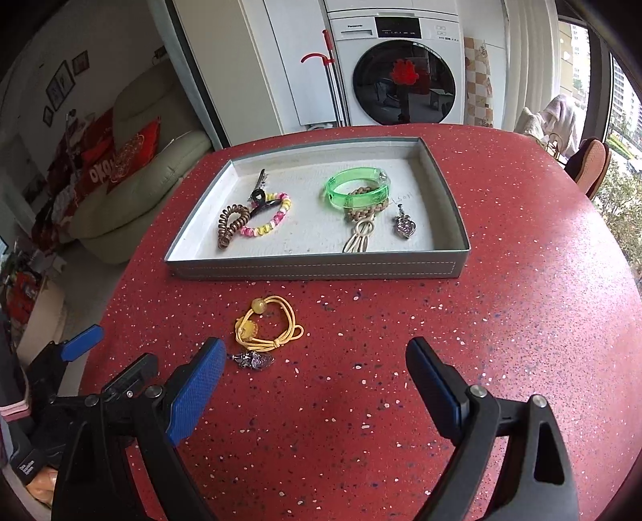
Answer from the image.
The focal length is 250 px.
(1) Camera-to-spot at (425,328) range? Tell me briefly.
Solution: Around 172 millimetres.
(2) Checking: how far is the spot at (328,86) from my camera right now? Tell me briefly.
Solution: 953 millimetres or so.
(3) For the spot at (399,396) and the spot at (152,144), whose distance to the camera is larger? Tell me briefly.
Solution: The more distant is the spot at (152,144).
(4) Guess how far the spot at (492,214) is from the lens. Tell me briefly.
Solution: Approximately 221 millimetres.
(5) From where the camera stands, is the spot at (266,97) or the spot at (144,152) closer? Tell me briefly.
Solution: The spot at (266,97) is closer.
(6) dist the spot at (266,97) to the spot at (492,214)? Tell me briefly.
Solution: Looks like 923 millimetres.
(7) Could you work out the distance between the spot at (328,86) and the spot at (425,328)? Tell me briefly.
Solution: Looks like 1235 millimetres.
